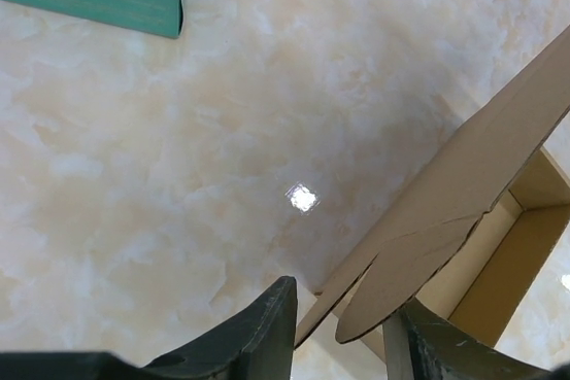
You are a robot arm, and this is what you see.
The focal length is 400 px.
Query: Left or right: where is the box @ (x=152, y=9) relative to the jaws?
Result: left
Query: Depth to the box @ (x=152, y=9), please. (Unit: millimetres)
Result: 227
